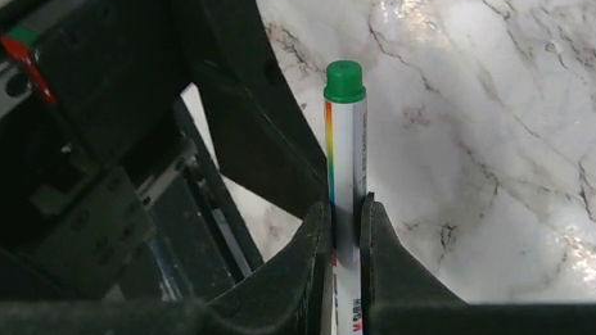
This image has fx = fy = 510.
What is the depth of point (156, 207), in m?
0.38
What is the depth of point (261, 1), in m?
0.30
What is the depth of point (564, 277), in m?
0.22
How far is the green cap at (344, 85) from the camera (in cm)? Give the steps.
Real span ≈ 1.0 cm
Opposite edges: (344, 60), (344, 103)
Span in pixels = 103 − 60 = 43 px
Depth = focal length × real span ÷ span in pixels = 510 × 1.0 ÷ 43 = 11.9 cm
